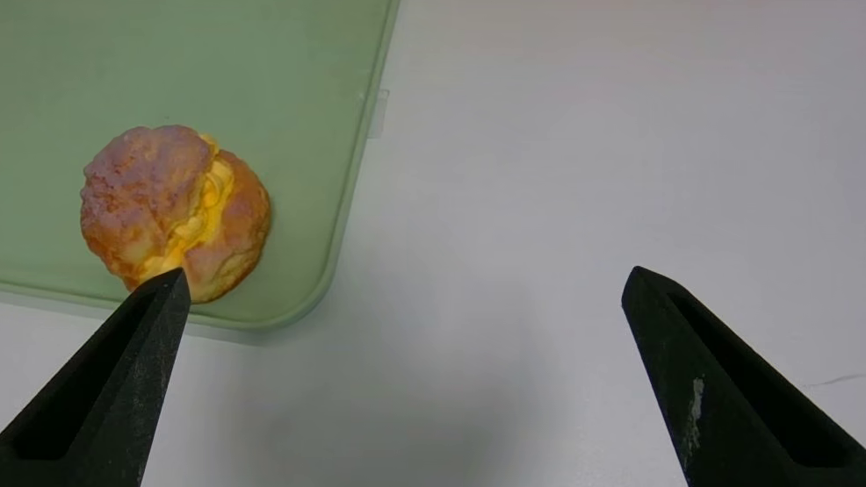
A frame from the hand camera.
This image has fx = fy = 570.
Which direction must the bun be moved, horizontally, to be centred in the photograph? right
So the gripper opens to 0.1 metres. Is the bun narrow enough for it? Yes
